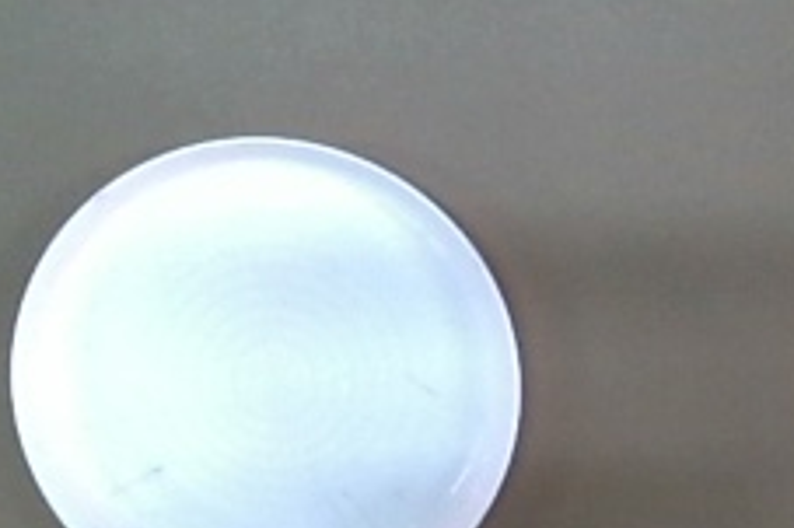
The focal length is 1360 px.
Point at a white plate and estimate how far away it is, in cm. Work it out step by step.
Pixel: (264, 351)
Opposite edges: (12, 382), (519, 382)
Apparent span = 519 - 12 = 507 px
Physical span: about 18.6 cm
Depth = focal length * physical span / apparent span = 1360 * 18.6 / 507 = 49.9 cm
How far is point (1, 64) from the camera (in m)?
0.481
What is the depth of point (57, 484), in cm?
50.6
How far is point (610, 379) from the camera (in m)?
0.520
